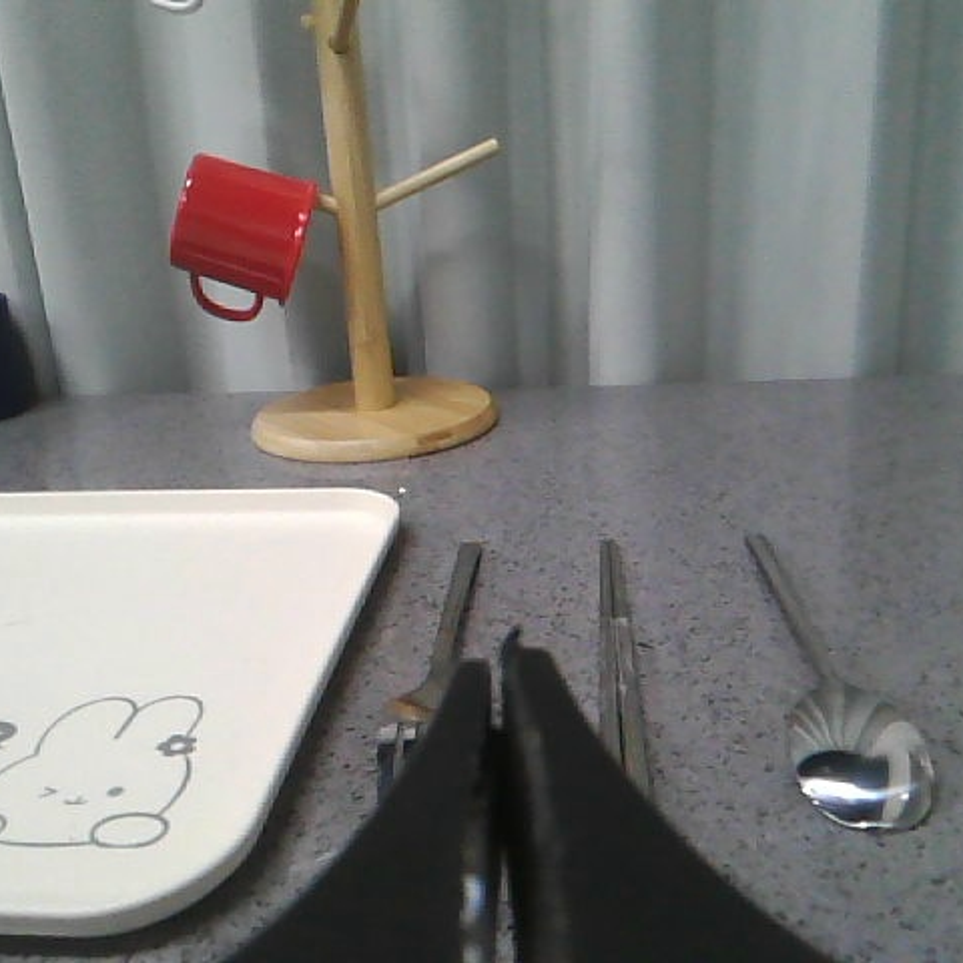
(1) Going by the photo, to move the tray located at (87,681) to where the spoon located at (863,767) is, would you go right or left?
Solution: right
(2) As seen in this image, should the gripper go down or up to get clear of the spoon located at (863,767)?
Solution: up
